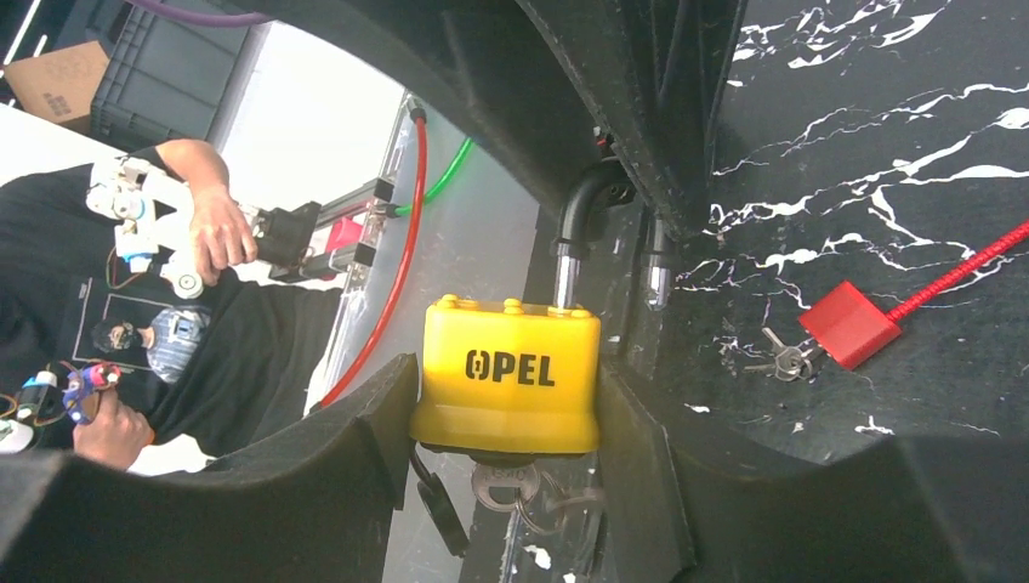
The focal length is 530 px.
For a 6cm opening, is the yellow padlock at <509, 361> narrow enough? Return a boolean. True
